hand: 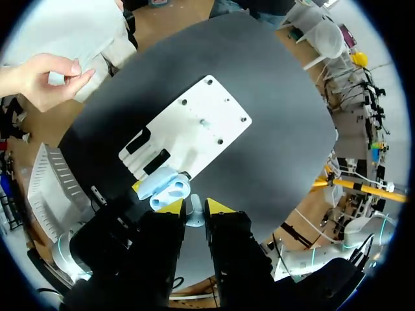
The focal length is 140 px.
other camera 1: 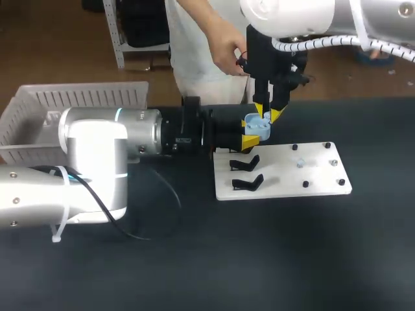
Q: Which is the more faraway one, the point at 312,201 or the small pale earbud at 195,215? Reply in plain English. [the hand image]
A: The more distant is the point at 312,201.
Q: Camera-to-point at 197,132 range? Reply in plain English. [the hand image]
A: I'd estimate 30.3 centimeters.
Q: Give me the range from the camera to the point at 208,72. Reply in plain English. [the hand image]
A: It's 30.9 centimeters away.
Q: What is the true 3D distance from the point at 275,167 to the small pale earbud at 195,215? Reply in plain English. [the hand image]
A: It's about 31.9 centimeters.
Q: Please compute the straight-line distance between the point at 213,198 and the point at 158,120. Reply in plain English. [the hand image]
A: I get 22.4 centimeters.
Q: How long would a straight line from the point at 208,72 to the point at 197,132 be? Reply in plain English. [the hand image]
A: Roughly 16.1 centimeters in a straight line.
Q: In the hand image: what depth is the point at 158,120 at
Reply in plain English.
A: The depth is 29.2 centimeters.
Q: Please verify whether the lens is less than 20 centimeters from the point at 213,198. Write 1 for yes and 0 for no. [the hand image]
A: 0
